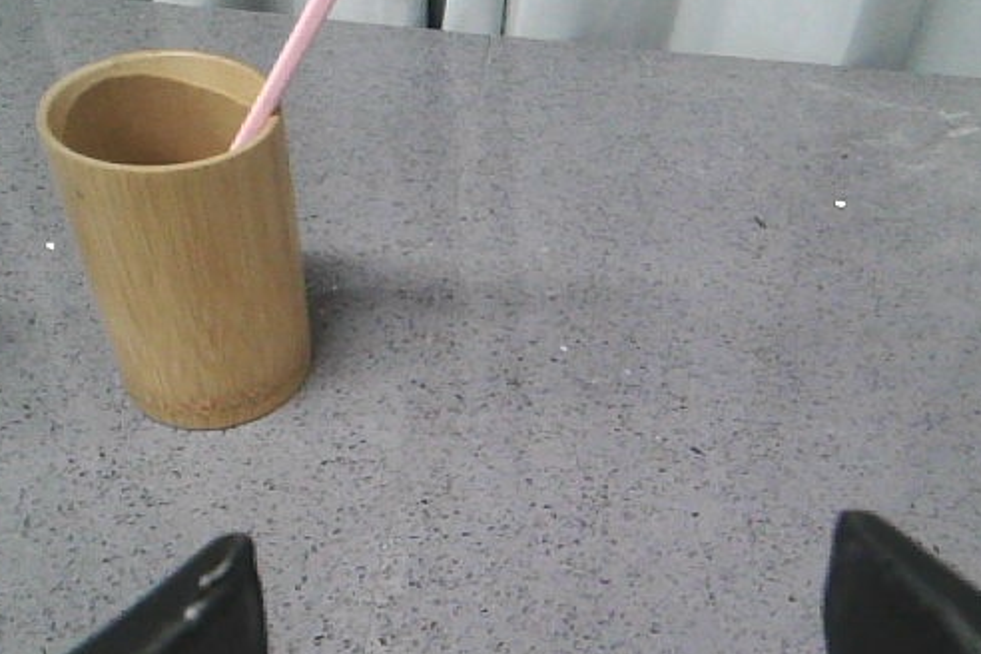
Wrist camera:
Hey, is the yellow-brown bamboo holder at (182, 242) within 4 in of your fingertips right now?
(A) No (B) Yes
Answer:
(A)
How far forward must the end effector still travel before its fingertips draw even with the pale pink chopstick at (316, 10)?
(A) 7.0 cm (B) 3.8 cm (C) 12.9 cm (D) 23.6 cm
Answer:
(D)
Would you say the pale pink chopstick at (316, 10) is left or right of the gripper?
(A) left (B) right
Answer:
(A)
